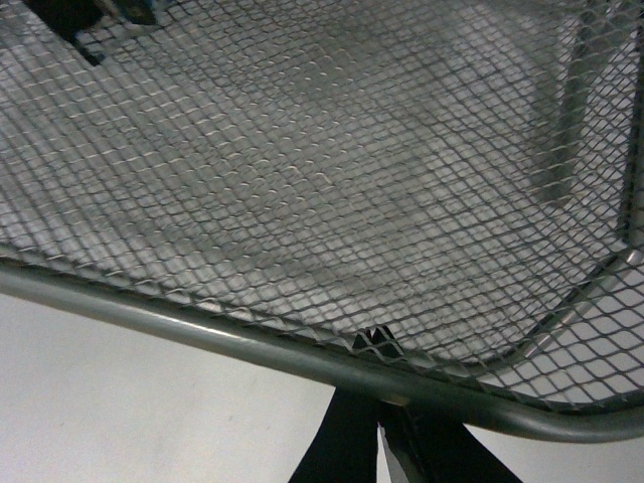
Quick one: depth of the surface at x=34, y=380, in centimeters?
I'd say 16.9 cm.
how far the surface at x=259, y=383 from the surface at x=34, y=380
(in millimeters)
That's roughly 97 mm.
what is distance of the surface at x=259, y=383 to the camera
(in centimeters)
The surface at x=259, y=383 sits about 16.5 cm away.
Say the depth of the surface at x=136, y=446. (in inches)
It's roughly 6.4 in from the lens.
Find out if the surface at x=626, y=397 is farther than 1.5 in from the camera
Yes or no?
Yes
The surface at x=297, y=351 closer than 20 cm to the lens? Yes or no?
Yes
